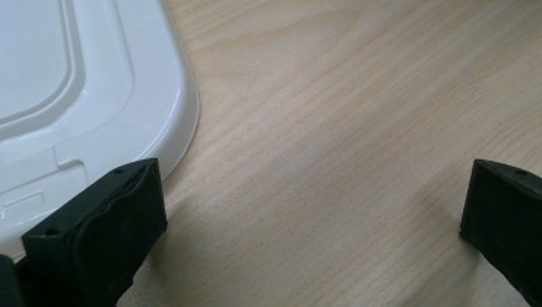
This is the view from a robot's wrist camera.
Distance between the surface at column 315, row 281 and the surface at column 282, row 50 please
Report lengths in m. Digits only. 0.089
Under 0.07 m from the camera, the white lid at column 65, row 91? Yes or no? No
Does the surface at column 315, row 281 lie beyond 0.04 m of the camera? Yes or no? Yes
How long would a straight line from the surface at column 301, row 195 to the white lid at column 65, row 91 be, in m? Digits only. 0.090
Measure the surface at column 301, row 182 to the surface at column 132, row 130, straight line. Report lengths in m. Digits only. 0.056
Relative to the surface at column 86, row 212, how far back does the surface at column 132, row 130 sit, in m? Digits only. 0.039
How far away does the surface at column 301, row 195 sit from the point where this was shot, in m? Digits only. 0.103
